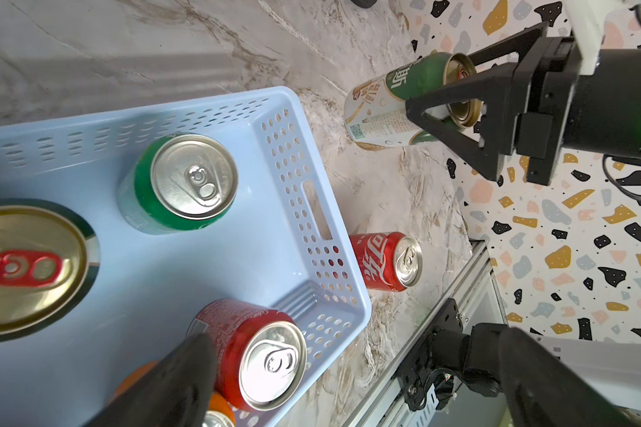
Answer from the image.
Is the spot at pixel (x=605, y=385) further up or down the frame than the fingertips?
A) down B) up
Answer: A)
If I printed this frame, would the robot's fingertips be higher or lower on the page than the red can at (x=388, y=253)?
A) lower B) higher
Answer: A)
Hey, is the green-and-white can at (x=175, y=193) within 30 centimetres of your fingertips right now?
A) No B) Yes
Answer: B)
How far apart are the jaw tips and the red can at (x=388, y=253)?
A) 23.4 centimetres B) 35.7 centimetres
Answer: A)
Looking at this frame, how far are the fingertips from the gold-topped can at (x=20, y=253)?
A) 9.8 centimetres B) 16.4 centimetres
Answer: B)
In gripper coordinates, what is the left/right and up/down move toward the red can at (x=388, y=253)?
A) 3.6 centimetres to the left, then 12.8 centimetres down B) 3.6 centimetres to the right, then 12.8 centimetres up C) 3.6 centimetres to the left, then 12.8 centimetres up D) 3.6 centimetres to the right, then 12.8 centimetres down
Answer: D)
